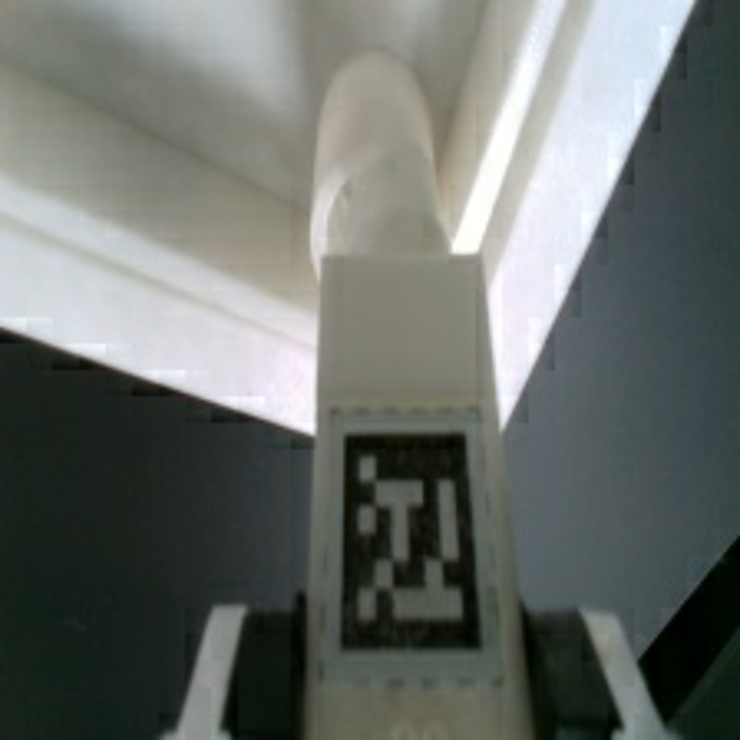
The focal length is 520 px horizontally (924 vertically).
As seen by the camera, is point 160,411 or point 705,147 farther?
point 160,411

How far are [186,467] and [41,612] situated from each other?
0.335 ft

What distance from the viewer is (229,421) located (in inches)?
7.82

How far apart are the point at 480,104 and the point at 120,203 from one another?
0.092 m

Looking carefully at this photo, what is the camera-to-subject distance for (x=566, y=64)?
0.377 ft

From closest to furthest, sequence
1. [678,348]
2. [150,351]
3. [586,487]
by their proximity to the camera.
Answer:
[150,351], [678,348], [586,487]

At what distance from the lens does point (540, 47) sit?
114 mm

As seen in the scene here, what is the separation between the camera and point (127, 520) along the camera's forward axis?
0.221m

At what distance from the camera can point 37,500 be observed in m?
0.214

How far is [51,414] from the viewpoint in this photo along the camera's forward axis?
7.65 inches

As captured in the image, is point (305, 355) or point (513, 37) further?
point (305, 355)

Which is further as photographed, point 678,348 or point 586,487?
point 586,487

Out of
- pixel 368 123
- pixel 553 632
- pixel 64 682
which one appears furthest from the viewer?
pixel 64 682

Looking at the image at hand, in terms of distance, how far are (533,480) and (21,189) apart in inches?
7.26

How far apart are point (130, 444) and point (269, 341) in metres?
0.090

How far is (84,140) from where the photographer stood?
0.134 meters

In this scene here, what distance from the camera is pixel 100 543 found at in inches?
8.95

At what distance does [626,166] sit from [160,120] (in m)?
0.136

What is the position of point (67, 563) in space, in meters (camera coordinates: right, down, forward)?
(-0.136, 0.050, 0.232)

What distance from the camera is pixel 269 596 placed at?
0.247 m

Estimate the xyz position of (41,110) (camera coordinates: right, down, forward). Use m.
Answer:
(-0.084, -0.036, 0.132)

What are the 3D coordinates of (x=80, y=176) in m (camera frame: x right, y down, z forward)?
(-0.073, -0.026, 0.130)

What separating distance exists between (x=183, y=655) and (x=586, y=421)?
20.4 cm
